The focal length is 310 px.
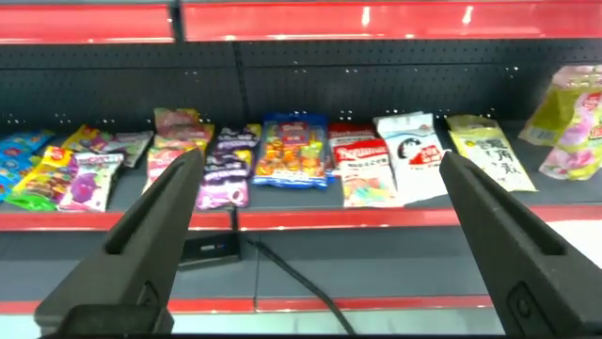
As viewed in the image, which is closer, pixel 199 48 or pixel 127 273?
pixel 127 273

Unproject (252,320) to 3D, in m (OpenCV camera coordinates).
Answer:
(-0.145, 0.434, 0.927)

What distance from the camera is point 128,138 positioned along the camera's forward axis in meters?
0.784

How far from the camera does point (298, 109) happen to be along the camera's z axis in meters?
0.791

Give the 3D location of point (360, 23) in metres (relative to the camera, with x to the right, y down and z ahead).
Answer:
(0.068, -0.173, 0.346)

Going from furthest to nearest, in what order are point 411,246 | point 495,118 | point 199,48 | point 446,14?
1. point 411,246
2. point 495,118
3. point 199,48
4. point 446,14

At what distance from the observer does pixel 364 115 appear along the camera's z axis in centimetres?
81.3

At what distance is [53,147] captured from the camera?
0.730m

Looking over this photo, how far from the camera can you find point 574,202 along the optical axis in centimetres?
66.2

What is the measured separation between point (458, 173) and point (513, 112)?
89.7cm

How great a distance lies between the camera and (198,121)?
31.65 inches

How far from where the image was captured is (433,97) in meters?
0.782

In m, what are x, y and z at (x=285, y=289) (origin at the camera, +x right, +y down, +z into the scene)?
(-0.045, 0.336, 0.915)

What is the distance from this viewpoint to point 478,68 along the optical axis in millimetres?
724

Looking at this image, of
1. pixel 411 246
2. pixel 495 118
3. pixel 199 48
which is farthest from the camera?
pixel 411 246

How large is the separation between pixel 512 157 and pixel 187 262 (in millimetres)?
908

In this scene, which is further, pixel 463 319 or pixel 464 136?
pixel 463 319

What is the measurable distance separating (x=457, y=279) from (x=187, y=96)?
933mm

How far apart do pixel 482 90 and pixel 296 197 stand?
546mm

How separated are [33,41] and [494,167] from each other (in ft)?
2.701

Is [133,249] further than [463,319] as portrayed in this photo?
No

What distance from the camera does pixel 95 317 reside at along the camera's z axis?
63 millimetres

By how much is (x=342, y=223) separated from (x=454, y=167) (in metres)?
0.547
